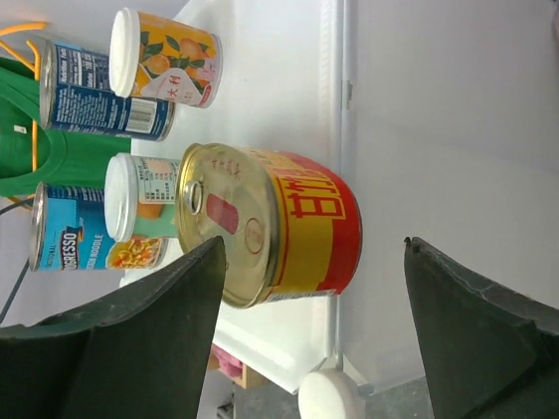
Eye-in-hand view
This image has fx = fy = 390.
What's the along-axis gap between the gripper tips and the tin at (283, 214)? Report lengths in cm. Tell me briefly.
Approx. 0.8 cm.

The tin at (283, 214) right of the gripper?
Nope

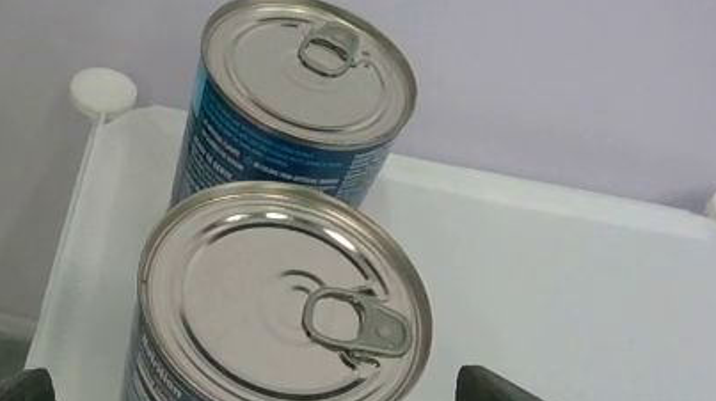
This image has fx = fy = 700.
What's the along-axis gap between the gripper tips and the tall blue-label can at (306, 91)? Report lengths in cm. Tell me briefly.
Approx. 14.7 cm.

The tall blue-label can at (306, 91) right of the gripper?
Yep

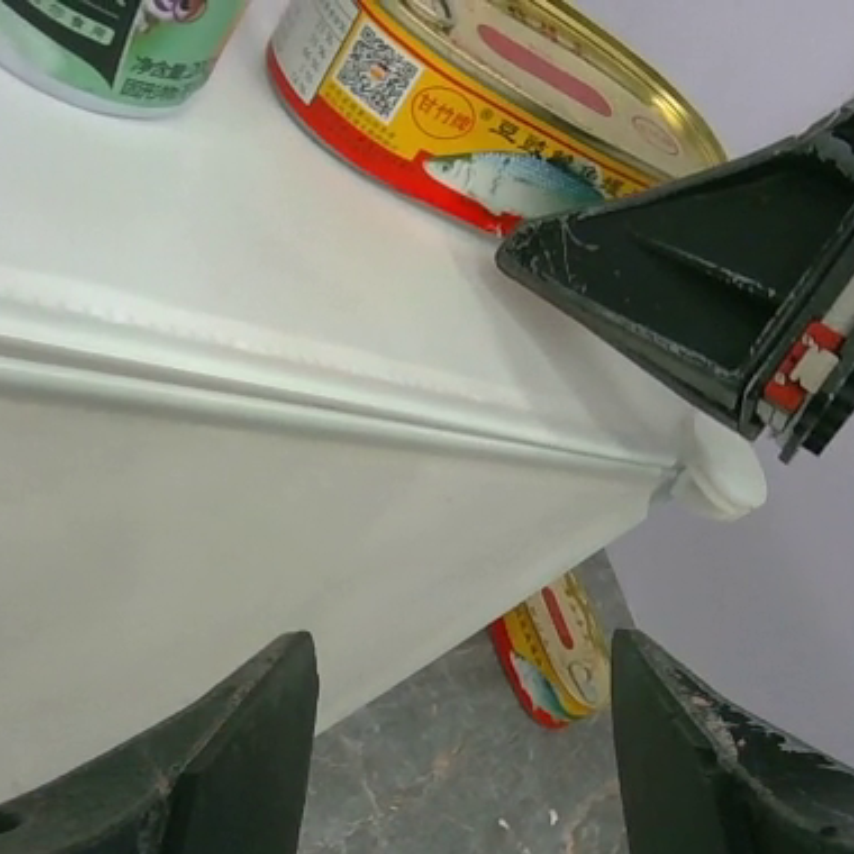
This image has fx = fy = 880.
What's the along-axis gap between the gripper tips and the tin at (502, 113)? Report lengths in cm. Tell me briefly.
Approx. 14.8 cm.

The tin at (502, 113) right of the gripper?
Yep

